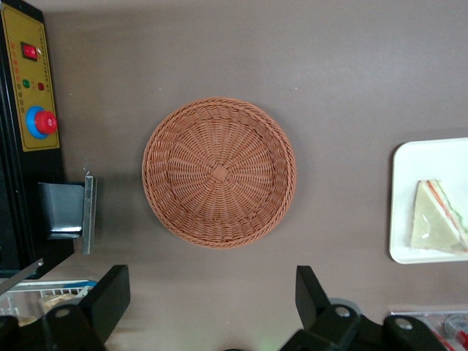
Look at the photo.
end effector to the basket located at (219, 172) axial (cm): 41.8
